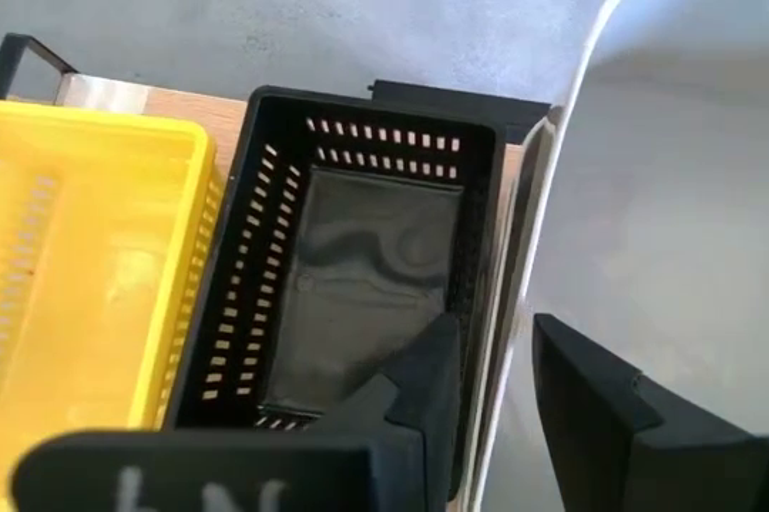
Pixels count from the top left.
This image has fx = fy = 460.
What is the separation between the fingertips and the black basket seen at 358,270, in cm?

14.7 cm

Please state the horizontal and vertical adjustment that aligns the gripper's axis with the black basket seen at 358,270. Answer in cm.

5.9 cm to the left; 3.8 cm down

